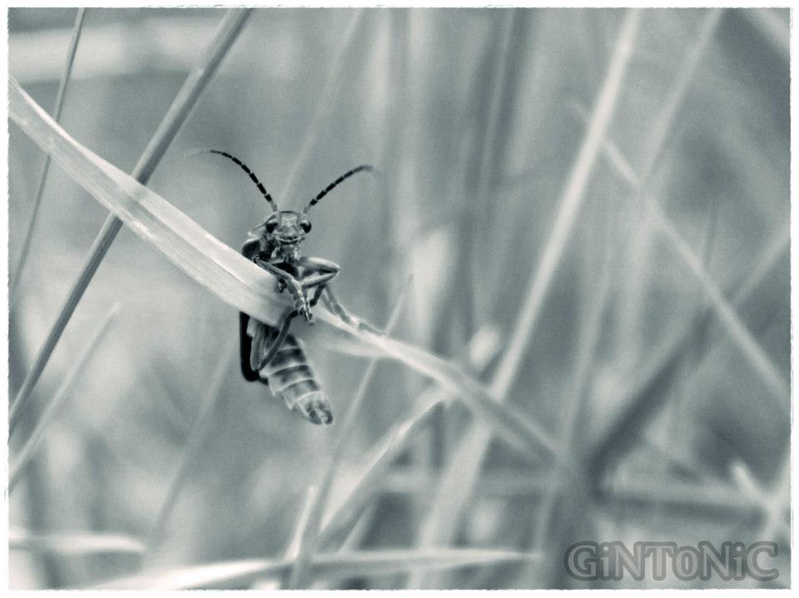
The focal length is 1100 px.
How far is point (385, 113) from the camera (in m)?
0.067
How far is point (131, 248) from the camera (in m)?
0.065
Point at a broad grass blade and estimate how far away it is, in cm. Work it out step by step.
Position in the image: (237, 270)
Edges: (12, 116), (553, 445)
Apparent size = sqrt((553 - 12)**2 + (445 - 116)**2) = 633 px
Actual size ~ 3.3 cm
Depth = focal length * actual size / apparent size = 1100 * 3.3 / 633 = 5.7 cm
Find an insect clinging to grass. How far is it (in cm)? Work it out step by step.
Position in the image: (297, 279)
Edges: (240, 160), (300, 414)
Apparent size = sqrt((300 - 240)**2 + (414 - 160)**2) = 261 px
Actual size ~ 1.5 cm
Depth = focal length * actual size / apparent size = 1100 * 1.5 / 261 = 6.3 cm
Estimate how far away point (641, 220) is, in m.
0.067
